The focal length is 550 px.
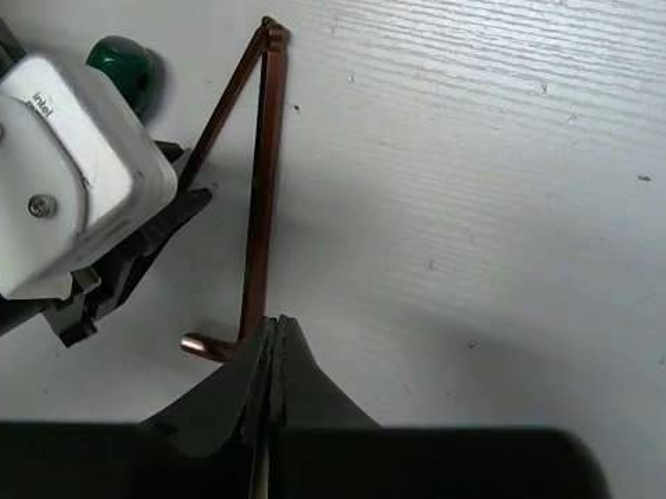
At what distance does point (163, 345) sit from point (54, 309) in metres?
0.12

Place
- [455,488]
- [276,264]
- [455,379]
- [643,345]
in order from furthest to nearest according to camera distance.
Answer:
[276,264] > [455,379] > [643,345] > [455,488]

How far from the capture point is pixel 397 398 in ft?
0.89

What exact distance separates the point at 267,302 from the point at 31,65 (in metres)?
0.19

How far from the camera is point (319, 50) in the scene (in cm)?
25.5

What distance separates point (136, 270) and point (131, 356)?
0.332ft

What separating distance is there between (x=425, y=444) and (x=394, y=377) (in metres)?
0.24

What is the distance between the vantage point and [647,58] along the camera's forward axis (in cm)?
21.0

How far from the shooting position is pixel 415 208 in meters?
0.25

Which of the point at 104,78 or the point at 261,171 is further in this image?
the point at 261,171

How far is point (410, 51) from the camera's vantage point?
9.47 inches

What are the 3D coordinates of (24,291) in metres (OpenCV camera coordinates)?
(-0.075, 0.010, 0.126)

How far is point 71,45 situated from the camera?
307 millimetres

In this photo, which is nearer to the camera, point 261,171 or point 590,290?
point 590,290

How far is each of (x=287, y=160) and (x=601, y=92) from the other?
0.14 metres

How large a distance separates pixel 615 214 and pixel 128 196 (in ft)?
0.62

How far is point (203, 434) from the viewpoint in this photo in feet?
0.23

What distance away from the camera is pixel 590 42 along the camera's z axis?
215 millimetres

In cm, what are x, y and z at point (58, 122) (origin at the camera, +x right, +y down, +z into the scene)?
(-5.9, -2.7, 11.4)

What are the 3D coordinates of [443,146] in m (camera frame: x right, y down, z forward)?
(0.048, -0.045, 0.242)

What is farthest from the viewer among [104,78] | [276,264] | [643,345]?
[276,264]

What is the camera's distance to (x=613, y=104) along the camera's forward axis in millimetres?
216
